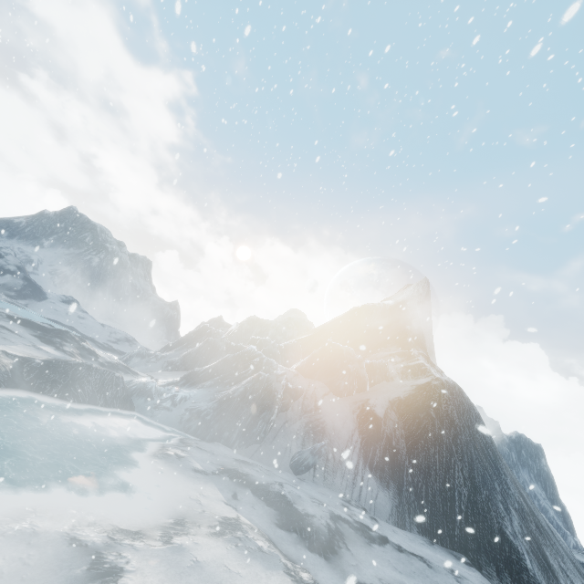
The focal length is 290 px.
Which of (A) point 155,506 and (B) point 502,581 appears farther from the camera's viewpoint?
(B) point 502,581

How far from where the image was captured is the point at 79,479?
6816 mm

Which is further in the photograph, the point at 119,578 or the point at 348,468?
the point at 348,468

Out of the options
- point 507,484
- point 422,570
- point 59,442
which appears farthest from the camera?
point 507,484

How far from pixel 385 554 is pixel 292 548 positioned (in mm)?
4803

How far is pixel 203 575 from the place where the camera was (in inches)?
188

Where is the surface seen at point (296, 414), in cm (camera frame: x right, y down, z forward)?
(28, 831, 1977)

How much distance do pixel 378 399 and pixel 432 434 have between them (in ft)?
14.2

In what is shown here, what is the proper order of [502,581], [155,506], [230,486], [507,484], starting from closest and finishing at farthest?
1. [155,506]
2. [230,486]
3. [502,581]
4. [507,484]

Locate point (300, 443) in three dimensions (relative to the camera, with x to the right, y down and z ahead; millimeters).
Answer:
(516, 9049, 17391)

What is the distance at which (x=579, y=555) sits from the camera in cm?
3472

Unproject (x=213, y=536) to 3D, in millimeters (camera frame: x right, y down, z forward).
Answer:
(-1644, 5084, 6082)

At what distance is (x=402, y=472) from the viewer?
17.3 m

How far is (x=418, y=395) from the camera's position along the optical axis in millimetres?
22703

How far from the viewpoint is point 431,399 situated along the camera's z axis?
869 inches

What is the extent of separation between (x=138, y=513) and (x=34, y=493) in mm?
1986

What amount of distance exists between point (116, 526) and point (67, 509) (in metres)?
0.93

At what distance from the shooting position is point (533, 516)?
18016 mm

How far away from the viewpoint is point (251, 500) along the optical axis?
9172mm

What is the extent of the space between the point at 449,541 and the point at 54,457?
1804 centimetres

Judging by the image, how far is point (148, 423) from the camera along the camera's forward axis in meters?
13.7

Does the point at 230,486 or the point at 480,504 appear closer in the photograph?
the point at 230,486

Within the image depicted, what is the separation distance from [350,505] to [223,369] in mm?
11143
